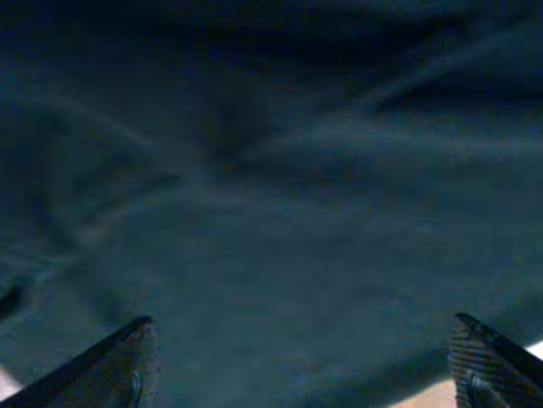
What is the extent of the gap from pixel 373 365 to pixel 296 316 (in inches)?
2.09

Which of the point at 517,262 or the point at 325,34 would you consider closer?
the point at 325,34

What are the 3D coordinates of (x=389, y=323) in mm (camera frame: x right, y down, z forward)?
(58, 59, 176)

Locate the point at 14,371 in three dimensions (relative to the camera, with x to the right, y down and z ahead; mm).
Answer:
(-115, 75, 176)

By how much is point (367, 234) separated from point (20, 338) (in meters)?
0.157

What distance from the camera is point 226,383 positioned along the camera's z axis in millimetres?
184

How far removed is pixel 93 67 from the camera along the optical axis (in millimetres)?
131

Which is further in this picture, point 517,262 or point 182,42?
point 517,262

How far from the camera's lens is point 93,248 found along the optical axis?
155mm

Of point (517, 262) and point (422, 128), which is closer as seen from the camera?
point (422, 128)

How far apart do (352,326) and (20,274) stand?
0.475 feet

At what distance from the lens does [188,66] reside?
0.132m

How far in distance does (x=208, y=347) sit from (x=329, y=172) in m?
0.099

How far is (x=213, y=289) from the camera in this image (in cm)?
16.4

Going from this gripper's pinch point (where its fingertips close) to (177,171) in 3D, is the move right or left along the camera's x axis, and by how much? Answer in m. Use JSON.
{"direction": "left", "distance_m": 0.044}

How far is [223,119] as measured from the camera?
0.139m

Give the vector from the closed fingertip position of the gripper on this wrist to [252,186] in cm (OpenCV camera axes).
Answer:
(-1.5, -4.1, 5.3)

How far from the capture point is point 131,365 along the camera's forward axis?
0.278 ft

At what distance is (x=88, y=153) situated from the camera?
14.1 cm

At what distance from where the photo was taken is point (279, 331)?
0.570ft

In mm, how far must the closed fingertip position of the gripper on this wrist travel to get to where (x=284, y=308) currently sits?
76

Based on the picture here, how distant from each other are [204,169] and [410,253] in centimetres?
9.7

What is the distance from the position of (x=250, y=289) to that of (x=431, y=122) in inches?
4.11

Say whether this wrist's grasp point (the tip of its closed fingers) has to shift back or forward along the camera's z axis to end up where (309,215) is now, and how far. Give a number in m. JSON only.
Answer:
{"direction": "forward", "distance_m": 0.059}

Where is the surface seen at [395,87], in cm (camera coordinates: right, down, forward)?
(4.8, -4.4, 13.7)
